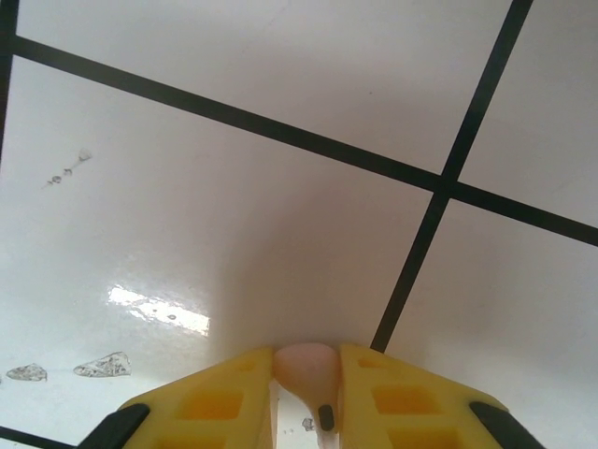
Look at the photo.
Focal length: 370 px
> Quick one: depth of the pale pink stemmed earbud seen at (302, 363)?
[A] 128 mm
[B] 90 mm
B
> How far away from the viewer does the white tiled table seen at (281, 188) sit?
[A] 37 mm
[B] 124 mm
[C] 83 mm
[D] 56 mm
C
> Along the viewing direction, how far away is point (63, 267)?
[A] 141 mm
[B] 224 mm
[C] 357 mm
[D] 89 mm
D
